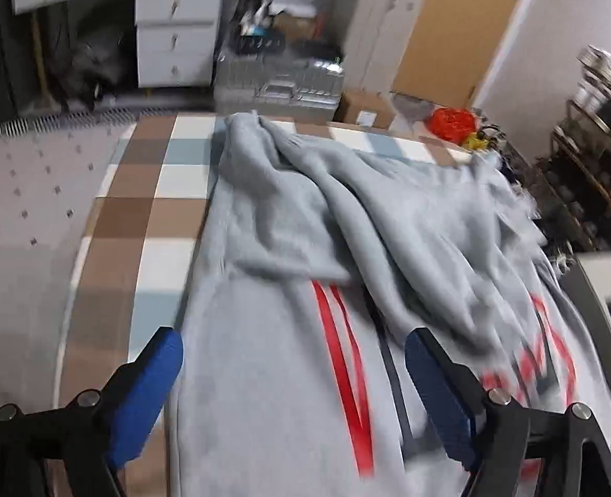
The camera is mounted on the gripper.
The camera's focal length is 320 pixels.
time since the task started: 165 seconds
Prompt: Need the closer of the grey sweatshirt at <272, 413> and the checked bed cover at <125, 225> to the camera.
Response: The grey sweatshirt.

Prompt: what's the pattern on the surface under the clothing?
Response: brown, white and blue checks

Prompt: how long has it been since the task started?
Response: 165 seconds

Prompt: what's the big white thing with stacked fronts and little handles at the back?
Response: it looks like a white drawer unit.

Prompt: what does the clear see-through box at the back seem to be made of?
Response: clear plastic

